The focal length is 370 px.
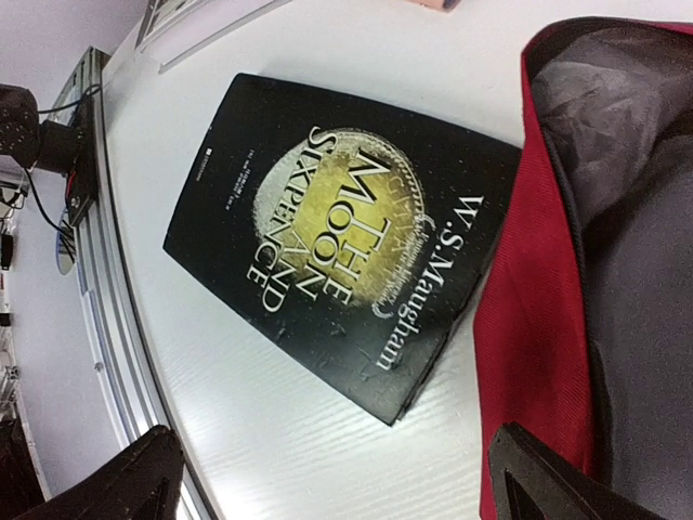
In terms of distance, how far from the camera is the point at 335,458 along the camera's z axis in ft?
0.669

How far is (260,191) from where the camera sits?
228mm

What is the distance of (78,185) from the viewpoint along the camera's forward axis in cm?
37.0

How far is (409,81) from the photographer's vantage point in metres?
0.203

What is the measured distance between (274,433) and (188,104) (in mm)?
288

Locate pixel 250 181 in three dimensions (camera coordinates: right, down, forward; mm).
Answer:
(-57, -51, 233)

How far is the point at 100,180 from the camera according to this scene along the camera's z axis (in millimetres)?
365

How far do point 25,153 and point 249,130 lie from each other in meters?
0.313

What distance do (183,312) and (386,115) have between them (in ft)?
0.693

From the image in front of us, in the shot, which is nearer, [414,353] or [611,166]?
[611,166]

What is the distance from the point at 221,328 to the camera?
10.10 inches

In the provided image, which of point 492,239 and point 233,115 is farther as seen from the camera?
point 233,115

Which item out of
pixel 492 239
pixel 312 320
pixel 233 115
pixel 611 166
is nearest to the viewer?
pixel 611 166

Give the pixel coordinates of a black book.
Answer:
(347, 228)

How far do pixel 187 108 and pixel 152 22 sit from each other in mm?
117

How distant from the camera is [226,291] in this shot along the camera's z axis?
234 millimetres

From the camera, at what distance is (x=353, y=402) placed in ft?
0.663

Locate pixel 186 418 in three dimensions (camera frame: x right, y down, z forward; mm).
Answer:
(-125, 129, 271)
